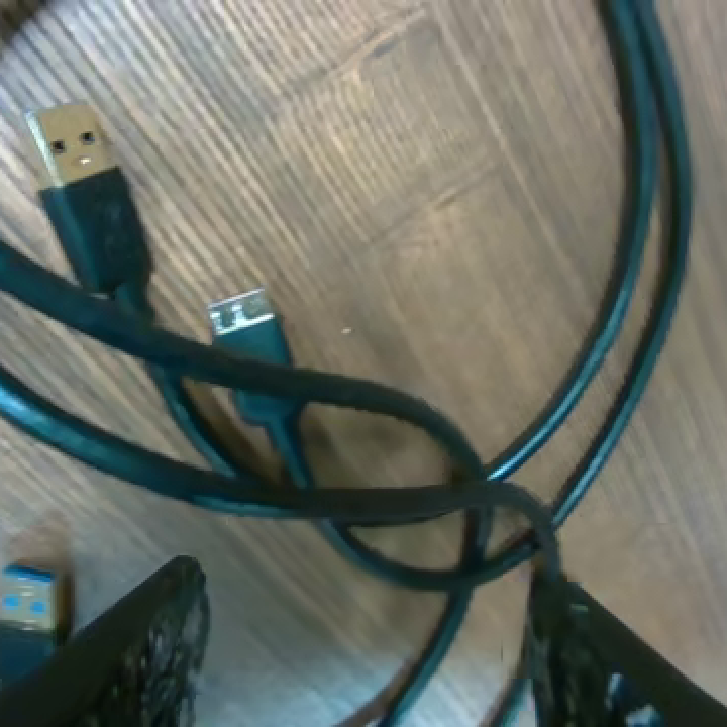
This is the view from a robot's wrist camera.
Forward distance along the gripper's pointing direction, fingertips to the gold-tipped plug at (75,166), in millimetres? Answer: About 54 mm.
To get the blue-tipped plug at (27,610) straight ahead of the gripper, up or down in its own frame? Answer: The gripper should go down.
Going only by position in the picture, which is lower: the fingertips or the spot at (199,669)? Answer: The spot at (199,669) is lower in the picture.
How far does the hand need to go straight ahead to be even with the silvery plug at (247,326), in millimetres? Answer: Roughly 56 mm ahead of the tips.
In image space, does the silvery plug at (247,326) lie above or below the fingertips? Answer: The silvery plug at (247,326) appears above the fingertips in the photo.
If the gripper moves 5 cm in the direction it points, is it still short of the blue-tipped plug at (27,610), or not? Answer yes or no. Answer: No.
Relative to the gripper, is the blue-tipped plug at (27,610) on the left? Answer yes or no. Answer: Yes.
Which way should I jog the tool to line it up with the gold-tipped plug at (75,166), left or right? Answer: left
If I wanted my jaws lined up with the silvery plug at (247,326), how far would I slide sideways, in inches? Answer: Estimate: 1.0 in left.
